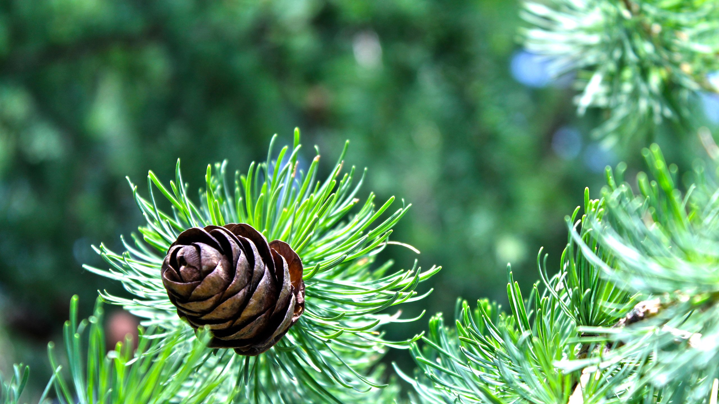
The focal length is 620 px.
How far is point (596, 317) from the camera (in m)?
0.114
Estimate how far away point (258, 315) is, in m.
0.115
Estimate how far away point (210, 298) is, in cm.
11.2
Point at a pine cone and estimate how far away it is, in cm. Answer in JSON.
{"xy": [234, 285], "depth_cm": 11.4}
